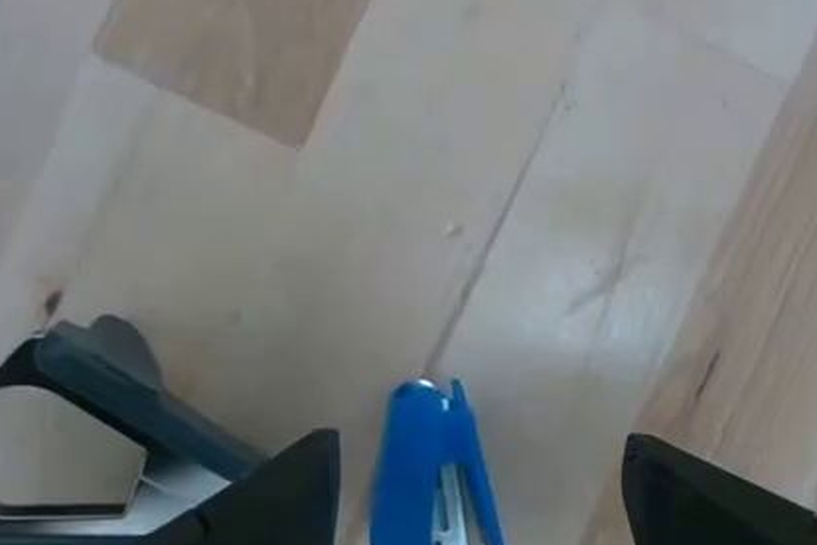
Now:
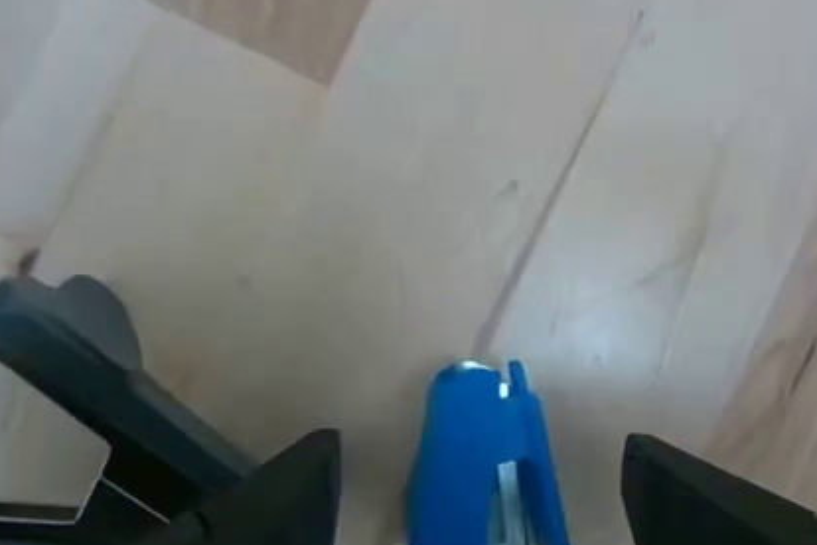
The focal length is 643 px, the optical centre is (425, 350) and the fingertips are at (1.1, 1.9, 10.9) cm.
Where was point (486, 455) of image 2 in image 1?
[431, 458]
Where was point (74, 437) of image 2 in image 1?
[117, 446]
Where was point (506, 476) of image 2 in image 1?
[447, 475]
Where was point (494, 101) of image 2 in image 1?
[441, 159]
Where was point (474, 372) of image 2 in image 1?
[423, 389]
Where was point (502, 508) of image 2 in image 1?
[444, 501]
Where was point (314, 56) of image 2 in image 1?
[288, 125]
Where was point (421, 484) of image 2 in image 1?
[381, 483]
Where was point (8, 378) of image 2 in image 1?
[63, 405]
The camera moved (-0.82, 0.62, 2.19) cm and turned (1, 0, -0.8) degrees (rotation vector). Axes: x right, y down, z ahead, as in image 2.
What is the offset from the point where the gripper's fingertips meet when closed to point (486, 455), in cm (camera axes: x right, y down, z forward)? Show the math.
In image 1: (431, 458)
Lens distortion: small
Corrected for the turn = (431, 458) rotated by (-1, 0, 0.8) degrees = (429, 470)
Disparity in x = 429 - 486 = -57 px
Pixels from centre = 429 - 425 = 4 px
Depth = (focal length * move right - pixels from centre * move ahead) / disparity = (643 * (-0.82) - 4 * 2.19) / (-57) = (-527.26 - 8.76) / (-57) = -536.02 / (-57) = 9.4 cm
Right of the camera = (x - centre x) * depth / focal length = (486 - 425) * 9.4 / 643 = 0.9 cm
Down from the camera = (y - centre y) * depth / focal length = (455 - 350) * 9.4 / 643 = 1.5 cm
Offset = (right, down, depth) - fingertips = (0.9, 1.5, 9.4) - (1.1, 1.9, 10.9) = (-0.2, -0.4, -1.5) cm
Between the fingers? yes
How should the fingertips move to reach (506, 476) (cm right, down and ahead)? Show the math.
In image 1: (447, 475)
Lens distortion: small
Corrected for the turn = (447, 475) rotated by (-1, 0, 0.8) degrees = (445, 487)
Disparity in x = 445 - 506 = -61 px
Pixels from centre = 445 - 425 = 20 px
Depth = (focal length * move right - pixels from centre * move ahead) / disparity = (643 * (-0.82) - 20 * 2.19) / (-61) = (-527.26 - 43.8) / (-61) = -571.06 / (-61) = 9.4 cm
Right of the camera = (x - centre x) * depth / focal length = (506 - 425) * 9.4 / 643 = 1.2 cm
Down from the camera = (y - centre y) * depth / focal length = (476 - 350) * 9.4 / 643 = 1.8 cm
Offset = (right, down, depth) - fingertips = (1.2, 1.8, 9.4) - (1.1, 1.9, 10.9) = (0.1, -0.1, -1.5) cm
Between the fingers? yes
